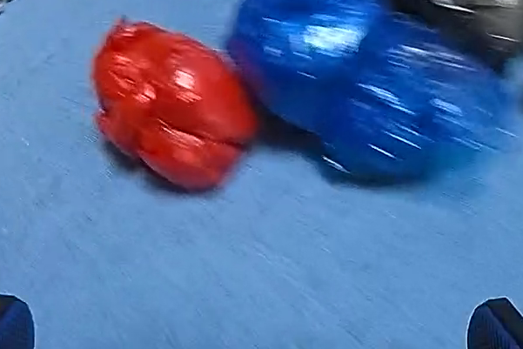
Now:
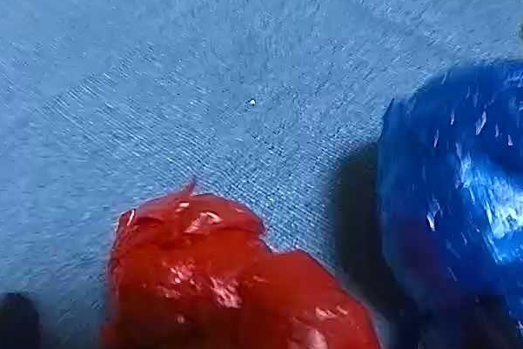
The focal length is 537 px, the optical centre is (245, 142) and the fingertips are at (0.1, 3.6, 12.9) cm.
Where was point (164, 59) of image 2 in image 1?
[134, 5]
